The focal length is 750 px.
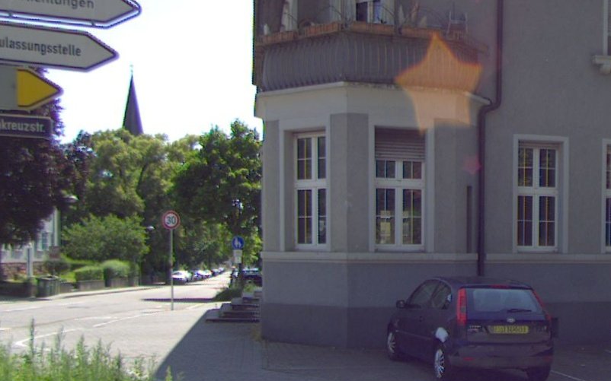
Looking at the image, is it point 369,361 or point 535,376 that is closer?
point 535,376

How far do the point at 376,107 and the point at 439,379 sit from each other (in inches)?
224

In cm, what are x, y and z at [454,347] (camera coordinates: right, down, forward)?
(195, 200, 974)

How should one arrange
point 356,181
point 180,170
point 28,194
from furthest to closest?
1. point 28,194
2. point 180,170
3. point 356,181

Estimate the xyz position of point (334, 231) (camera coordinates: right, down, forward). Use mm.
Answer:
(535, 717, 13852)

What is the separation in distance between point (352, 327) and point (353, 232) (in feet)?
5.45

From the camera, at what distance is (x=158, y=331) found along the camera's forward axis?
1546 centimetres

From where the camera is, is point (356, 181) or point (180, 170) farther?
point (180, 170)

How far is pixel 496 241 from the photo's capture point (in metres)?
14.7

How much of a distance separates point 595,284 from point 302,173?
6881mm

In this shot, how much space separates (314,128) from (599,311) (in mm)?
6862

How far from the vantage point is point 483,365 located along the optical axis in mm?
11337

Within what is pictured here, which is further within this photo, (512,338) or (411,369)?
(411,369)

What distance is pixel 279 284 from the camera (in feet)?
48.0

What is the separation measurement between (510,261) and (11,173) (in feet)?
118

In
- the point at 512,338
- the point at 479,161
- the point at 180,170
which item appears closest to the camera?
the point at 512,338

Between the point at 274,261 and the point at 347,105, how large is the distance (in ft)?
10.5

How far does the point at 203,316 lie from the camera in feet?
63.3

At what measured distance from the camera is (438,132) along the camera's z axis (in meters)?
14.1

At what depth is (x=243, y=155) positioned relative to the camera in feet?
136

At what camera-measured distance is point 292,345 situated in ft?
43.7

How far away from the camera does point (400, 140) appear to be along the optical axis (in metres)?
14.3

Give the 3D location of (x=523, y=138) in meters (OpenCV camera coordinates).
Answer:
(4.46, -1.07, 15.14)
